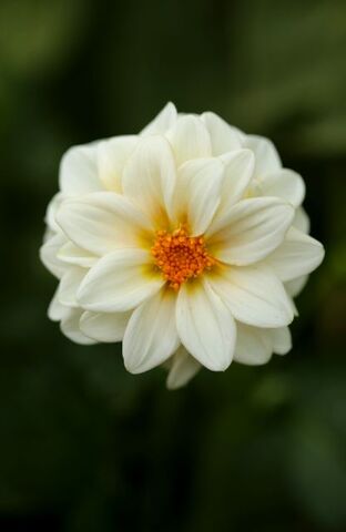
The width across the white petal near (102,222) works out to 1.8 cm.
For the white dahlia flower near (179,245), the width is 7.9 cm.
The camera sees the white petal near (102,222) at a depth of 34.1 cm.
